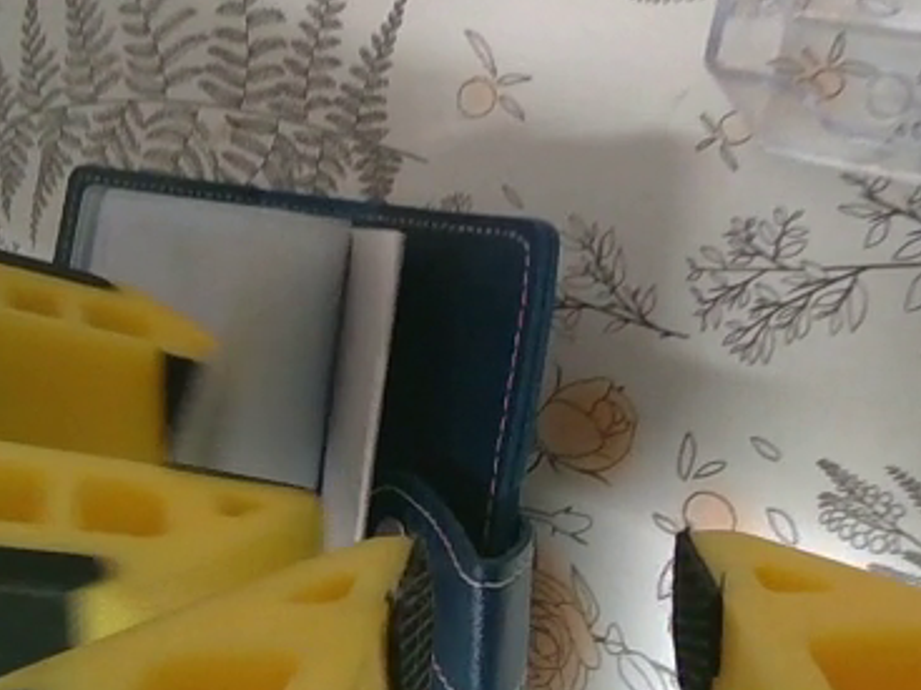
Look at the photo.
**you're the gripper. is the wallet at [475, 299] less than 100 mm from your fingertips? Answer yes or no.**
Yes

